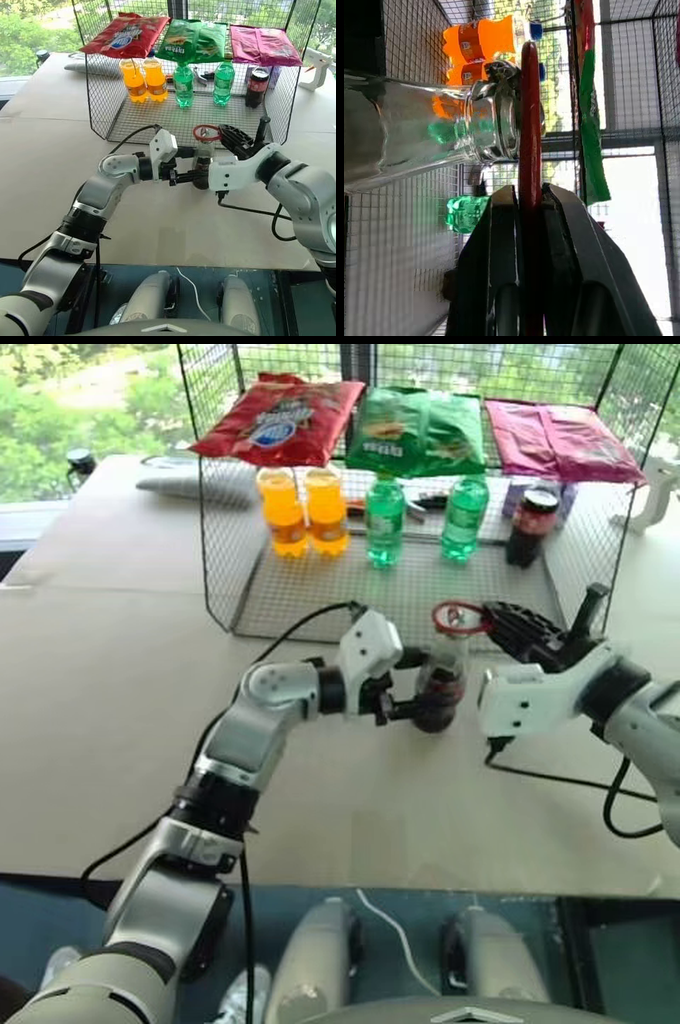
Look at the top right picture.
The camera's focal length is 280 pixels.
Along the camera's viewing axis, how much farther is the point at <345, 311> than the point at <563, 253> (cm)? 16.9
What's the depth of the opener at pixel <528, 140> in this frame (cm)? 8.2
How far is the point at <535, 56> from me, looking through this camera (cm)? 9.3
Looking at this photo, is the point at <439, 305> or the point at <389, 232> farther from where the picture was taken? point at <439, 305>
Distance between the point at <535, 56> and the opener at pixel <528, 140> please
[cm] 3.1
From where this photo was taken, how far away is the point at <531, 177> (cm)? 7.8
